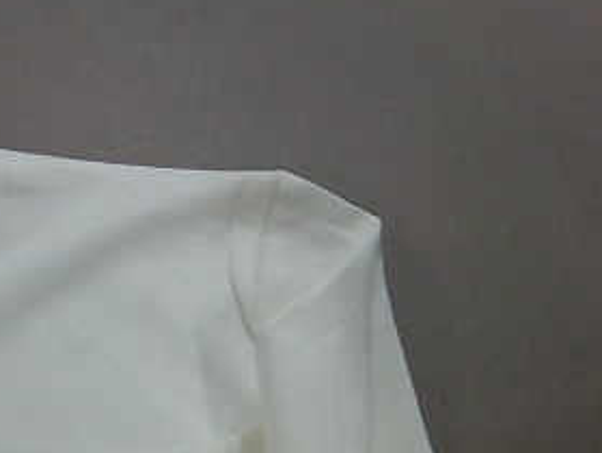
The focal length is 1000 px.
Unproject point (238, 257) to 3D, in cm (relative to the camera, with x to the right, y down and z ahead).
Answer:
(-2.2, 1.1, 35.6)

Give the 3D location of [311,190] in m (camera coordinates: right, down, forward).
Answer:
(0.004, -0.013, 0.372)

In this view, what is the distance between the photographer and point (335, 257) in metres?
0.363

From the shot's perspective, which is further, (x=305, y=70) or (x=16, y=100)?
(x=305, y=70)

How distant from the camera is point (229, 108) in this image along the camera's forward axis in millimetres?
394

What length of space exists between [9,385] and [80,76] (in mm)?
131

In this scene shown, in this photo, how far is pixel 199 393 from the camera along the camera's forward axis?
32.4cm

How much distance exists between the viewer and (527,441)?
340 mm

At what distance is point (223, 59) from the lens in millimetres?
407

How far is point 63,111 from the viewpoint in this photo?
0.377 metres

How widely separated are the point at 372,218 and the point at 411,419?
75mm

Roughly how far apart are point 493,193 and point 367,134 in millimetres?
55

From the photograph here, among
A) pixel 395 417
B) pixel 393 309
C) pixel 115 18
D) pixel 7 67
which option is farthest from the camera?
pixel 115 18

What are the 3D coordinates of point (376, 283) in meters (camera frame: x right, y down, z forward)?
(0.027, 0.020, 0.355)

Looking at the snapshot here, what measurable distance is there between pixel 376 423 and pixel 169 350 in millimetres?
73

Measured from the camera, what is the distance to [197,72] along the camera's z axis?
0.401 meters

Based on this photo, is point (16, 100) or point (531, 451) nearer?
point (531, 451)

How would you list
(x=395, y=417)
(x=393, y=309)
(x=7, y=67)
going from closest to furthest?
(x=395, y=417) < (x=393, y=309) < (x=7, y=67)

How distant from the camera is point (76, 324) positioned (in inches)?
12.93

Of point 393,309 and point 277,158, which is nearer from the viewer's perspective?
point 393,309

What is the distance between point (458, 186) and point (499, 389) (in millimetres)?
87

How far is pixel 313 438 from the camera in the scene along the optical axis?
319 millimetres

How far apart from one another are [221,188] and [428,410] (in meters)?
0.110
